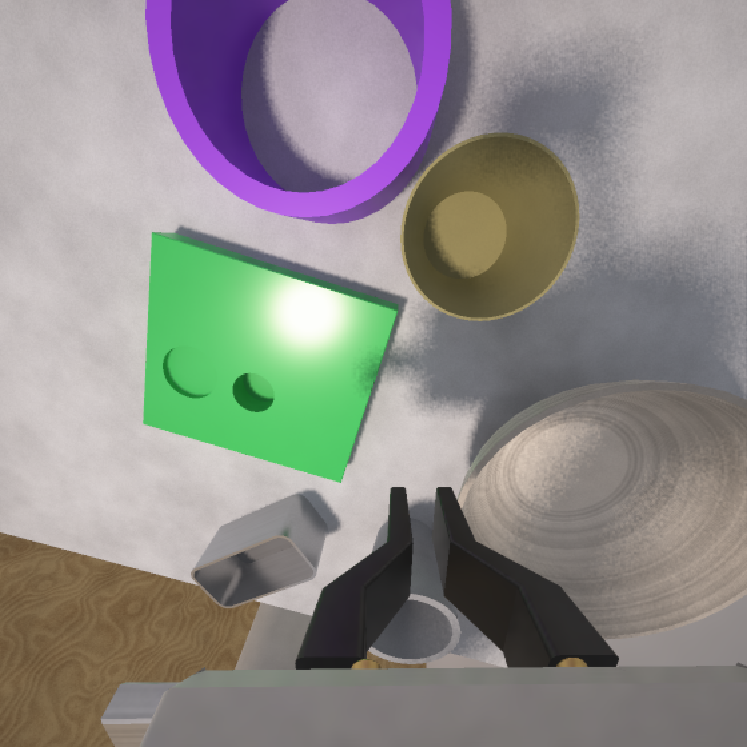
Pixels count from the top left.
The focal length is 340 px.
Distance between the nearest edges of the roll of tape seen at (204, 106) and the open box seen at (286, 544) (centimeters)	16.5
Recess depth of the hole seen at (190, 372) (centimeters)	0.3
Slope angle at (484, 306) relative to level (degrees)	78
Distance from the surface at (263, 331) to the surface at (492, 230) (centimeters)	11.8
